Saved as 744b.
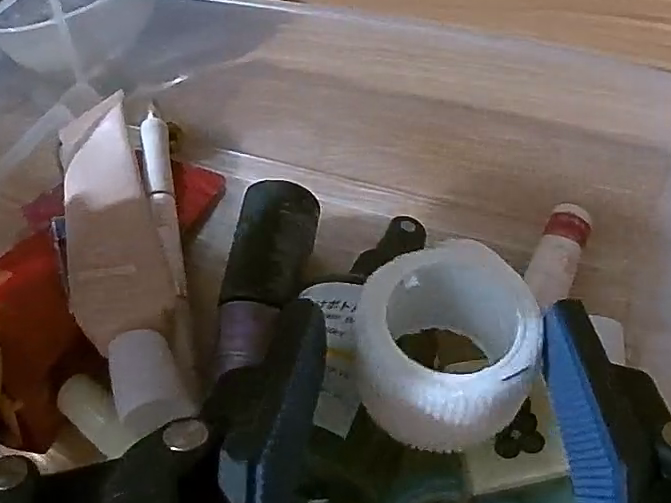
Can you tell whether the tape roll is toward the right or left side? right
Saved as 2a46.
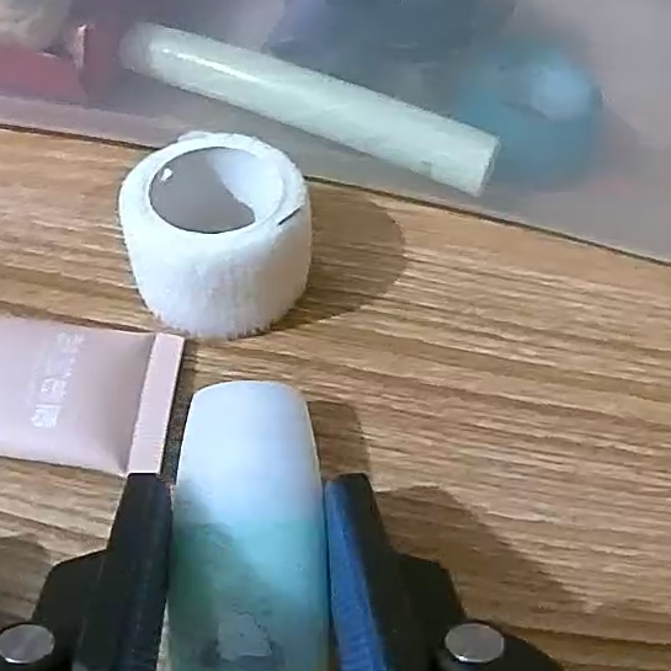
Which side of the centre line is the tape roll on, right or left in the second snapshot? left
